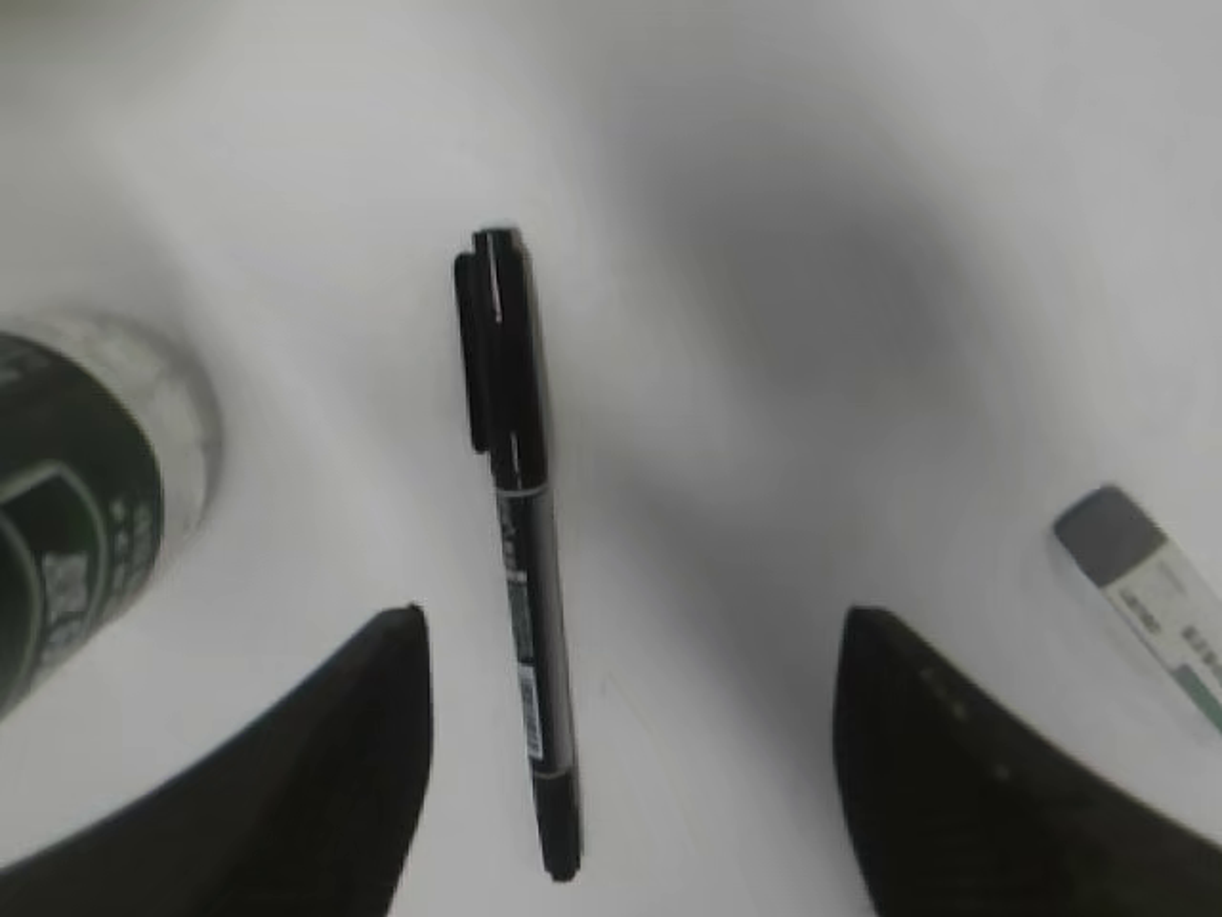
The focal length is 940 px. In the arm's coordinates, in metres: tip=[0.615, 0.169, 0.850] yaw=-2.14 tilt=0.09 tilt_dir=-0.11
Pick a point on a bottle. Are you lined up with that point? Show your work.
Bottle: pixel (107, 415)
Where the gripper would land: (639, 485)
Gap right in the picture ≈ -0.086 m
Gap up in the picture ≈ 0.022 m
Picture right, in the arm's axes = (cos(yaw), sin(yaw)) = (cos(-2.14), sin(-2.14)) = (-0.539, -0.842)
Picture up, in the arm's axes = (-sin(yaw), cos(yaw)) = (0.842, -0.539)
Move = gap right · picture right + gap up · picture up = -0.086 · (-0.539, -0.842) + 0.022 · (0.842, -0.539) = (0.065, 0.061) m
Target = tip + move = (0.615, 0.169) + (0.065, 0.061) = (0.680, 0.230) m
Distance to move = √(0.065² + 0.061²) = 0.089 m
Lined up (within 0.02 m)? 0.089 ≥ 0.02, so no
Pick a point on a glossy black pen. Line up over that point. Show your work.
Glossy black pen: pixel (499, 319)
Where the gripper would land: (639, 485)
Gap right in the picture ≈ -0.026 m
Gap up in the picture ≈ 0.035 m
Picture right, in the arm's axes = (cos(yaw), sin(yaw)) = (cos(-2.14), sin(-2.14)) = (-0.539, -0.842)
Picture up, in the arm's axes = (-sin(yaw), cos(yaw)) = (0.842, -0.539)
Move = gap right · picture right + gap up · picture up = -0.026 · (-0.539, -0.842) + 0.035 · (0.842, -0.539) = (0.043, 0.003) m
Target = tip + move = (0.615, 0.169) + (0.043, 0.003) = (0.658, 0.172) m
Distance to move = √(0.043² + 0.003²) = 0.043 m
Lined up before moving (within 0.02 m)? 0.043 ≥ 0.02, so no
